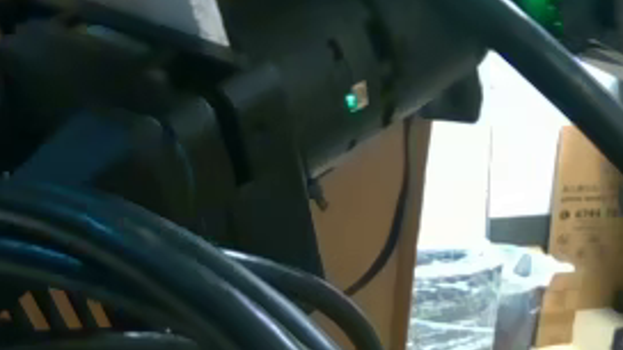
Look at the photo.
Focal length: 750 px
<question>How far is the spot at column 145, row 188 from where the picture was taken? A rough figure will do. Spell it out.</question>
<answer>Fourteen centimetres.</answer>
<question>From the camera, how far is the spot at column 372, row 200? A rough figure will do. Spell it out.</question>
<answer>Eighty-seven centimetres.</answer>
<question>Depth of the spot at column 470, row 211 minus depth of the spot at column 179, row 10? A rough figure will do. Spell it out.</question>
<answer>Two hundred thirty-seven centimetres.</answer>
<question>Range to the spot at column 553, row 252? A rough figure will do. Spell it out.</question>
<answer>Two hundred seventy-three centimetres.</answer>
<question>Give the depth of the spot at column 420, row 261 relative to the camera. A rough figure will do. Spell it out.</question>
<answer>Two hundred thirty-one centimetres.</answer>
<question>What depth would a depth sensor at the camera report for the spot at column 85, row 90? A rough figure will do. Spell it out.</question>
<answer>Seventeen centimetres.</answer>
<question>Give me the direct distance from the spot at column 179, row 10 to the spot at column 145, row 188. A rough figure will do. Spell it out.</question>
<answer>Five centimetres.</answer>
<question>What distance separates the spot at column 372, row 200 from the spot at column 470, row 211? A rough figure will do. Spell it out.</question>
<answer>One hundred seventy-four centimetres.</answer>
